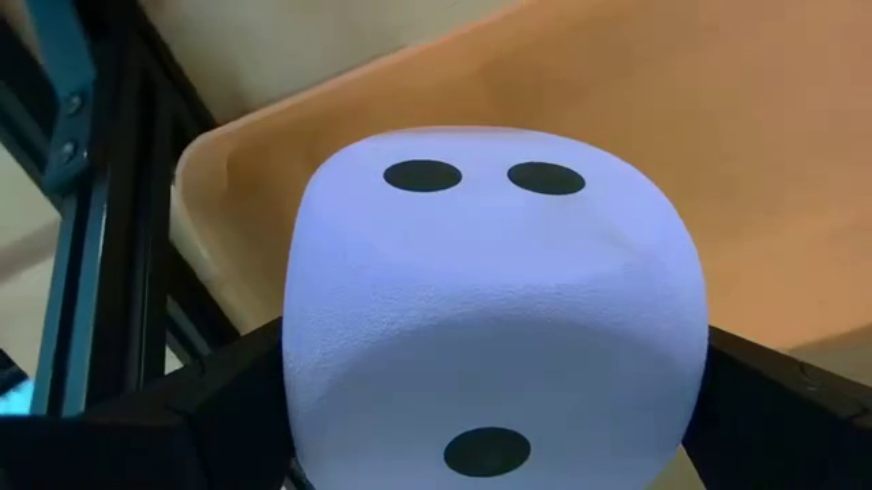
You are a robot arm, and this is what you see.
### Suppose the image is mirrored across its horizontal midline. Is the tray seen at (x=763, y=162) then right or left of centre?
right

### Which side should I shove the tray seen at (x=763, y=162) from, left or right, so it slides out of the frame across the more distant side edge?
right

